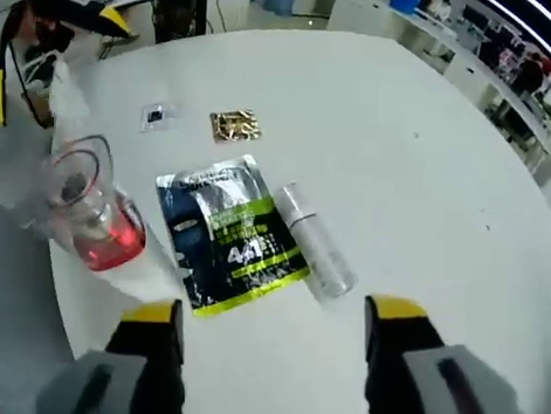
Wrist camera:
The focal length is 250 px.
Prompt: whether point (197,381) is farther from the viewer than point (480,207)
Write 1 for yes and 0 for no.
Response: 0

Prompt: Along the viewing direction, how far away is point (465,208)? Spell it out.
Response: Thirty-three centimetres

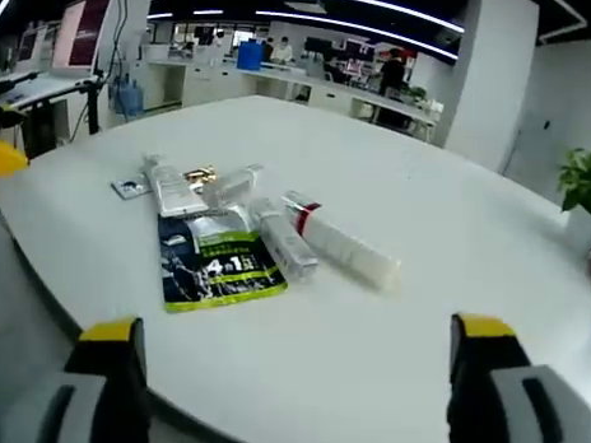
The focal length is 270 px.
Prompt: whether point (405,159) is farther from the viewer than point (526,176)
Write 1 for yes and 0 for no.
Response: 0

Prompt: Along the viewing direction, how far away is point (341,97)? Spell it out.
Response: Two hundred eighteen centimetres

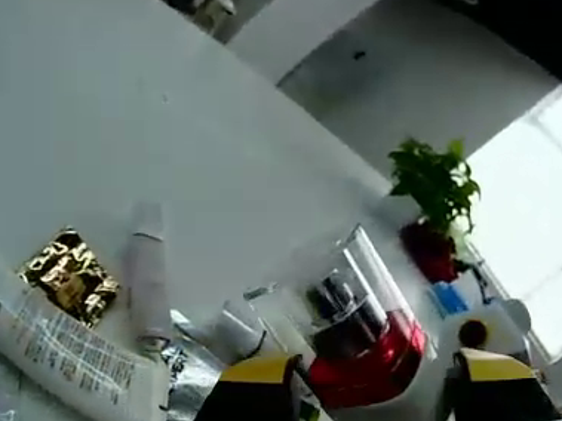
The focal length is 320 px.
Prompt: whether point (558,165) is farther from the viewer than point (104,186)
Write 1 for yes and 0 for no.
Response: 1

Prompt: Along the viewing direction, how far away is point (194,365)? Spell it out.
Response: Twenty-one centimetres

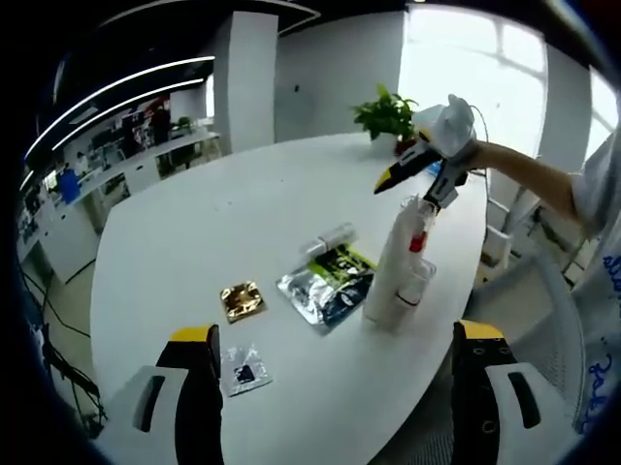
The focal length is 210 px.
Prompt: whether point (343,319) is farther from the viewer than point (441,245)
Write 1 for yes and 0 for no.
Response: 0

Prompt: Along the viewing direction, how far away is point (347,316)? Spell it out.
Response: Twenty-eight centimetres

